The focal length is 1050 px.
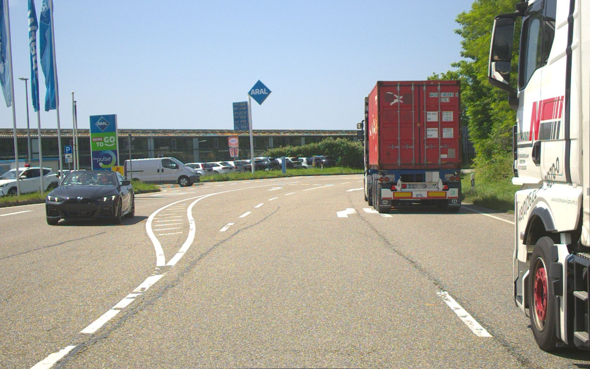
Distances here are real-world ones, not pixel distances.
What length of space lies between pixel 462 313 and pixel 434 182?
1944 centimetres

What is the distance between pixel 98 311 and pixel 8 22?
32719 mm

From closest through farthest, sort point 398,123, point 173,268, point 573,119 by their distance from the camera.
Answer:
point 573,119, point 173,268, point 398,123

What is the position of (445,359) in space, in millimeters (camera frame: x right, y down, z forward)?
(1205, 1398, 8318)

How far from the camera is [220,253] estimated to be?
18.0 metres

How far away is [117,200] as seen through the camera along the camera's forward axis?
26540 mm

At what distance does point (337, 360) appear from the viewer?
8.30 meters

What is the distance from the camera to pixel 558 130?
8.15 metres

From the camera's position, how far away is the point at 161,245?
19.4m

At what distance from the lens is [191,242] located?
20.5m

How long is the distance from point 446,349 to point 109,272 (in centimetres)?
713

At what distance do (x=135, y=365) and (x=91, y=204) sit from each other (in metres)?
18.8

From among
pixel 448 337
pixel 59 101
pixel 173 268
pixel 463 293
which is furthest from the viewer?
pixel 59 101

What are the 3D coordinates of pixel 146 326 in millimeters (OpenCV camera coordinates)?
(-1393, 1368, 9974)

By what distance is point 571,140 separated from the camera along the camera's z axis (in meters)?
7.66

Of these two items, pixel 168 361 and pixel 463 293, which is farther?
pixel 463 293

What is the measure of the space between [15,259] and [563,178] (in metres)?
10.9

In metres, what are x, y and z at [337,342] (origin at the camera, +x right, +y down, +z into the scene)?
(0.38, 1.38, 9.06)

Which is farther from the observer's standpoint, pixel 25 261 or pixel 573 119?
pixel 25 261

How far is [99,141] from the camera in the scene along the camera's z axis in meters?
52.4

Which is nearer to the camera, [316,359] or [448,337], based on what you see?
[316,359]

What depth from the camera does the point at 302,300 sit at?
1182 centimetres

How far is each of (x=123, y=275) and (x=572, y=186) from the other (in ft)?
26.6
